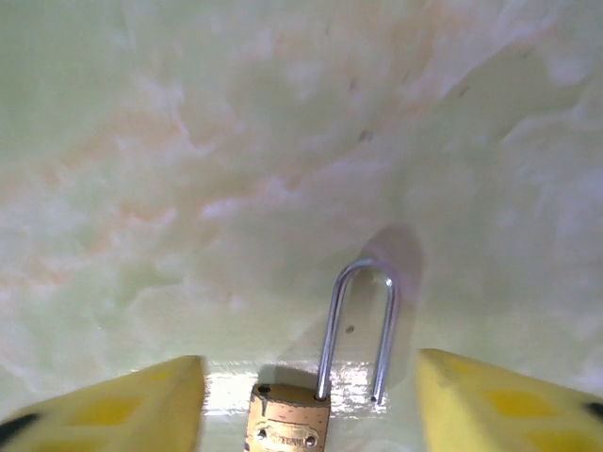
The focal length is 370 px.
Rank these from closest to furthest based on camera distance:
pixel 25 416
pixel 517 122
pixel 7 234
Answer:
pixel 25 416 → pixel 517 122 → pixel 7 234

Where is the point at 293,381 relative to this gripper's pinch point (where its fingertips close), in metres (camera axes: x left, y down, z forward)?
(0.006, 0.024, 0.050)

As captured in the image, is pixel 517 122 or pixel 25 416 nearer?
pixel 25 416

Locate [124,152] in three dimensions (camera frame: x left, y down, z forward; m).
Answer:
(0.070, -0.029, 0.143)

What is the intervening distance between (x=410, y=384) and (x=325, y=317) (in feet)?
0.134

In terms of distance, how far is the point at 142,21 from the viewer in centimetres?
13.9

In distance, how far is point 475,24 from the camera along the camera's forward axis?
0.419ft

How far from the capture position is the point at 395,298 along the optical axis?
0.137 m

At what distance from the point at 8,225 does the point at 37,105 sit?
0.050 meters

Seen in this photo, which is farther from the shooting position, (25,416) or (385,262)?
(385,262)

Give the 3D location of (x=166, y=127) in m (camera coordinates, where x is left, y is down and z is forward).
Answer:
(0.053, -0.038, 0.141)

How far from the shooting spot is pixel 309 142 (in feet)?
0.446

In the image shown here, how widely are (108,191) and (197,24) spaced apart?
0.073 metres

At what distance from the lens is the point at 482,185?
5.17 inches

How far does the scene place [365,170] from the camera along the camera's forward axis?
5.31 inches

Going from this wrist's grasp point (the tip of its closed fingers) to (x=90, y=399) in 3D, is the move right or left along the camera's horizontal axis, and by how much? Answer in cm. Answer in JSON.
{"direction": "left", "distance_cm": 4.3}

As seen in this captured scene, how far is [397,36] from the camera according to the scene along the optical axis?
0.131 metres

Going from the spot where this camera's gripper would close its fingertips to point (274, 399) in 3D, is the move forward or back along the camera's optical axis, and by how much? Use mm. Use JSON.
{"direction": "forward", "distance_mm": 39}

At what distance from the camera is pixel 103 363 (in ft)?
0.491

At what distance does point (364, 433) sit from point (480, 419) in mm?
94

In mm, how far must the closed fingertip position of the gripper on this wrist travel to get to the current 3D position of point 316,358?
51

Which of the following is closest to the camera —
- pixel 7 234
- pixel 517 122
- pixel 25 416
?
pixel 25 416

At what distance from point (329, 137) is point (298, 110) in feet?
0.050

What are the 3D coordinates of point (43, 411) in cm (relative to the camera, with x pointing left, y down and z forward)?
(4.7, 3.3, 6.6)

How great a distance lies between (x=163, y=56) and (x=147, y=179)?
0.156 ft

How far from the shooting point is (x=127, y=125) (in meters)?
0.142
